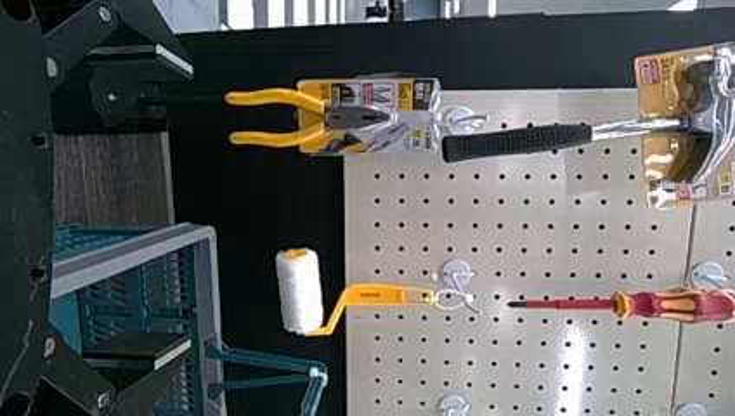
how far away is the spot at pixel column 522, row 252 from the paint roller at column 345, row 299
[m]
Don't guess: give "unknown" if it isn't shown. 0.215
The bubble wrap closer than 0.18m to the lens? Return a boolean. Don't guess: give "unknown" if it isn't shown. unknown
